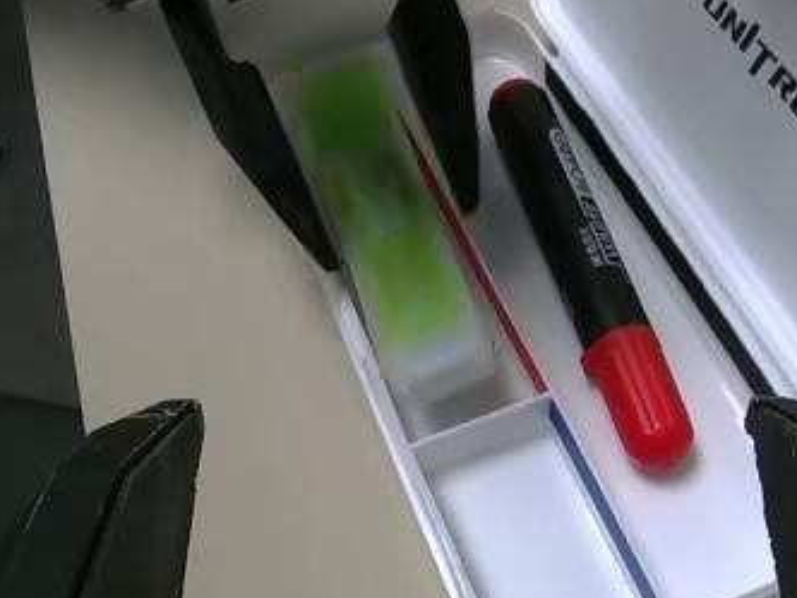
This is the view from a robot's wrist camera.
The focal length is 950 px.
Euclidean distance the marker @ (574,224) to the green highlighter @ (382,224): 4.9 centimeters.
